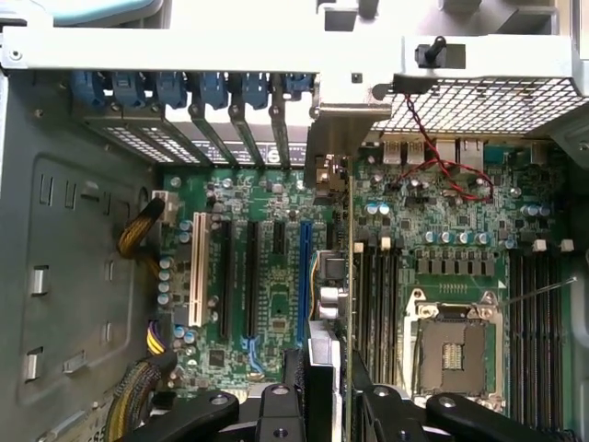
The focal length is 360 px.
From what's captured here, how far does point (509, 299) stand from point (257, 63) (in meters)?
0.259

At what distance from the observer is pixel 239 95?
0.593 feet

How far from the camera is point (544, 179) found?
0.286 meters

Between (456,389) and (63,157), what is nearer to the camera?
(63,157)

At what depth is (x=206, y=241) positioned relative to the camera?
281mm

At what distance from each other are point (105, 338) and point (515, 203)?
0.313m

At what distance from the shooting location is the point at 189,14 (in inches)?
12.63

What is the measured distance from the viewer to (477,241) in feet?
0.919

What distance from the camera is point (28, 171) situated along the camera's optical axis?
158mm

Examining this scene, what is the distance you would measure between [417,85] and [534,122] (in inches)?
4.93

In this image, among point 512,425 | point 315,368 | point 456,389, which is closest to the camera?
point 512,425

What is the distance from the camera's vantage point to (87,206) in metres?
0.205

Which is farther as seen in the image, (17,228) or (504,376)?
(504,376)

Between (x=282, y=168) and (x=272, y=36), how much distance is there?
153 millimetres

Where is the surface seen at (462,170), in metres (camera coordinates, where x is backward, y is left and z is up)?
(-0.258, -0.121, 0.039)

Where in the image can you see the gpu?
(331, 276)

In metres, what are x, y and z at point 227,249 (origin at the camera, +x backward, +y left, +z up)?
(-0.279, 0.051, -0.018)

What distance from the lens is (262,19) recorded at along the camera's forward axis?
12.54 inches
